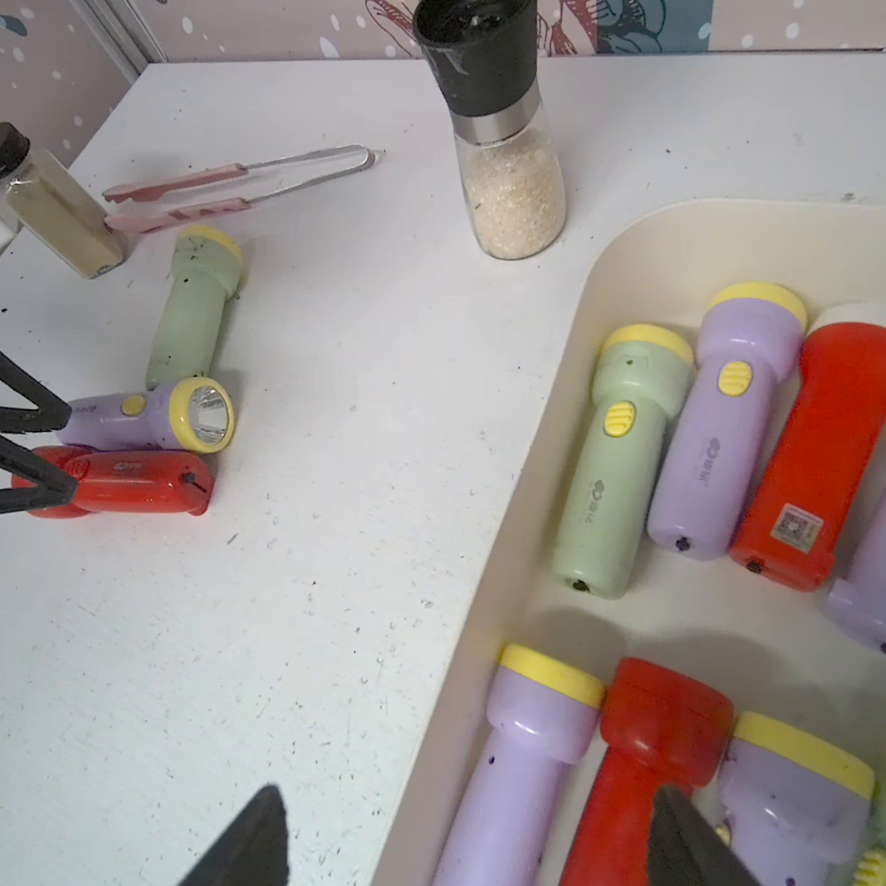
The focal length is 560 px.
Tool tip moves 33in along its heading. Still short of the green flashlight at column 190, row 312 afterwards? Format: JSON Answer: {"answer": false}
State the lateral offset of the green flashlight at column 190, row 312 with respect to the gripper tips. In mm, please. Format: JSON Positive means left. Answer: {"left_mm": 196}
